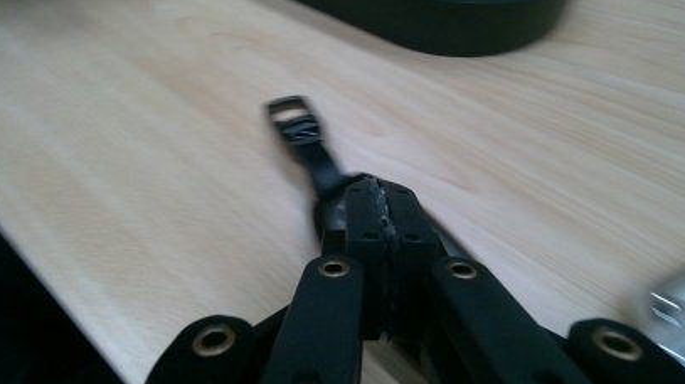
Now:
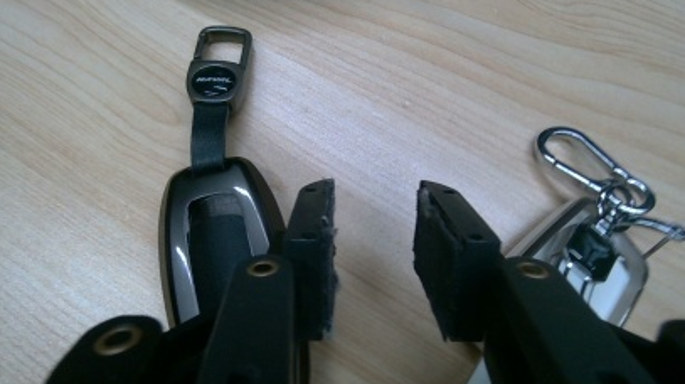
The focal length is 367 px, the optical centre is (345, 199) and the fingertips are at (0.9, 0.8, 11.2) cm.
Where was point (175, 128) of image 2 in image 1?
[380, 138]
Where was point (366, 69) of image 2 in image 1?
[536, 110]
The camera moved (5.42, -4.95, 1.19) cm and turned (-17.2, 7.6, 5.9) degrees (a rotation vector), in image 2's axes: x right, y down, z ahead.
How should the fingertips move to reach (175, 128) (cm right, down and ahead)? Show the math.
In image 1: (380, 138)
Lens distortion: small
With the camera's turn undone = (380, 138) rotated by (17.2, -7.6, -5.9) degrees = (319, 14)
Parallax in x = 319 - 175 = 144 px
Pixels from centre = 319 - 345 = -26 px
Depth = (focal length * move right - pixels from centre * move ahead) / parallax = (367 * 5.42 - (-26) * 1.19) / 144 = (1989.14 - (-30.94)) / 144 = 2020.08 / 144 = 14.0 cm
Right of the camera = (x - centre x) * depth / focal length = (175 - 345) * 14.0 / 367 = -6.5 cm
Down from the camera = (y - centre y) * depth / focal length = (128 - 199) * 14.0 / 367 = -2.7 cm
From the fingertips = (right, down, depth) - fingertips = (-6.5, -2.7, 14.0) - (0.9, 0.8, 11.2) = (-7.4, -3.5, 2.8) cm
If I closed now, would that point be between the fingertips? no
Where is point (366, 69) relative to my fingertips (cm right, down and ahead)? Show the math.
In image 1: (536, 110)
Lens distortion: small
With the camera's turn undone = (536, 110) rotated by (17.2, -7.6, -5.9) degrees = (482, -29)
Parallax in x = 482 - 366 = 116 px
Pixels from centre = 482 - 345 = 137 px
Depth = (focal length * move right - pixels from centre * move ahead) / parallax = (367 * 5.42 - 137 * 1.19) / 116 = (1989.14 - 163.03) / 116 = 1826.11 / 116 = 15.7 cm
Right of the camera = (x - centre x) * depth / focal length = (366 - 345) * 15.7 / 367 = 0.9 cm
Down from the camera = (y - centre y) * depth / focal length = (69 - 199) * 15.7 / 367 = -5.6 cm
From the fingertips = (right, down, depth) - fingertips = (0.9, -5.6, 15.7) - (0.9, 0.8, 11.2) = (0.0, -6.4, 4.5) cm
If I closed now, would that point be between the fingertips? no
